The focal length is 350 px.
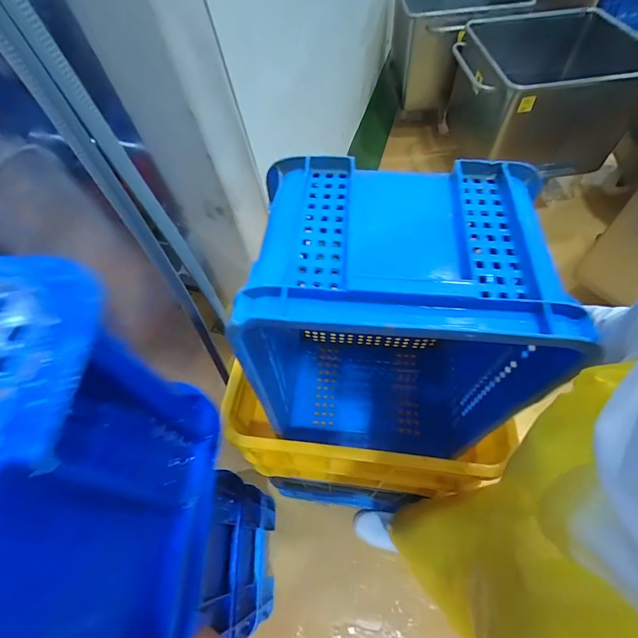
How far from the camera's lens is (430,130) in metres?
1.941

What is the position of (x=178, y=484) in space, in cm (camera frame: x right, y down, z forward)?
(-12.9, 15.3, 32.7)

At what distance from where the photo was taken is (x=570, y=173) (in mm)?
1880

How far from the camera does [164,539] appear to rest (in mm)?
307

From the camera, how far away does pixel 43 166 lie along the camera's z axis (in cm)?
38.7

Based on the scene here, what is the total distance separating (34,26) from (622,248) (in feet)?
5.451

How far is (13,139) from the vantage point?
358 mm

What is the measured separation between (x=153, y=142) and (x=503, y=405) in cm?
91.2

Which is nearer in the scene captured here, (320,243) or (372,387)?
(320,243)

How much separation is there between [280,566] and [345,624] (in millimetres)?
263

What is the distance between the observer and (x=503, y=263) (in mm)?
364

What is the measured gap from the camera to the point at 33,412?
163 millimetres

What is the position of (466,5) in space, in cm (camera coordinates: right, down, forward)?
(76.5, -163.0, 184.1)

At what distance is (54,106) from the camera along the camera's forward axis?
35.2 centimetres

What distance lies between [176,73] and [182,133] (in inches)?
5.15

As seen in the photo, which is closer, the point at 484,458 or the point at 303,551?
the point at 484,458

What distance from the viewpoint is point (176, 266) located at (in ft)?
1.814

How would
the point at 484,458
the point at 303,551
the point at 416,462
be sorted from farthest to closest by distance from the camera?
the point at 303,551 → the point at 484,458 → the point at 416,462

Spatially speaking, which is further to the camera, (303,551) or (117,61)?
(303,551)

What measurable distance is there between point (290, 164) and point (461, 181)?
0.699 feet

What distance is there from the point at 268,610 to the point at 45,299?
4.274 ft

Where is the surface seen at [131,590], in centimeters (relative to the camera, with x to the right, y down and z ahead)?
(-13.5, 19.5, 25.5)

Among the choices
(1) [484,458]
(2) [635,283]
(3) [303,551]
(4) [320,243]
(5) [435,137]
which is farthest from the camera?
(5) [435,137]
